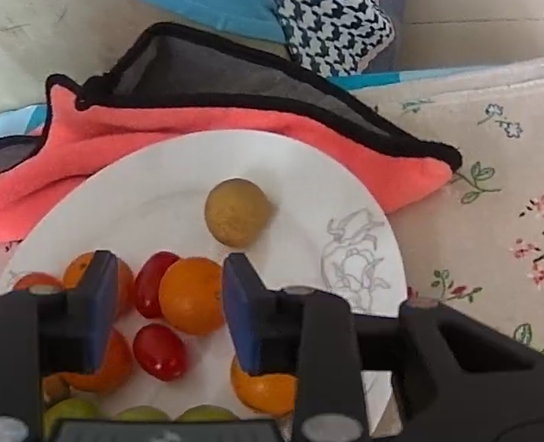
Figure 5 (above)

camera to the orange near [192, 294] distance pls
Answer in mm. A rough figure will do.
It's about 219 mm away.
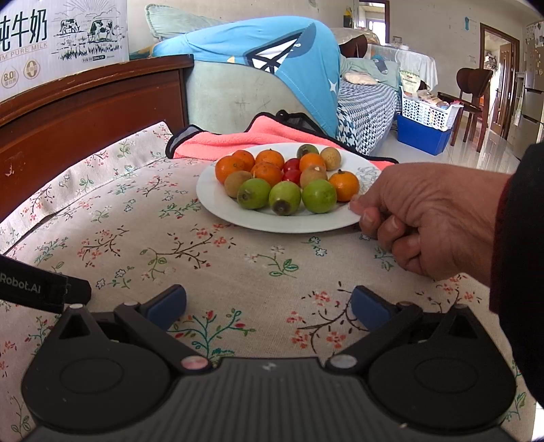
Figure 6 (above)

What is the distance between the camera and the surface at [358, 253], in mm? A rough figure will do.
It's 189 mm away.
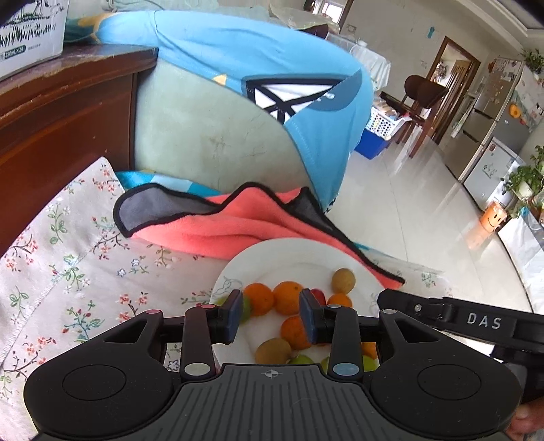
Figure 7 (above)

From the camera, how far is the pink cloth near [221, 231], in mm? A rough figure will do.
Approximately 262 mm.
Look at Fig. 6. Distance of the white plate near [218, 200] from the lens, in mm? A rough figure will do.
I'd estimate 232 mm.
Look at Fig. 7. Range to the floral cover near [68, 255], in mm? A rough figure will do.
The depth is 197 mm.
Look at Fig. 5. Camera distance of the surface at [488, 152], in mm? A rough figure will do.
I'd say 247 mm.
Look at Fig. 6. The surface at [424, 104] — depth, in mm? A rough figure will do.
1260 mm from the camera.
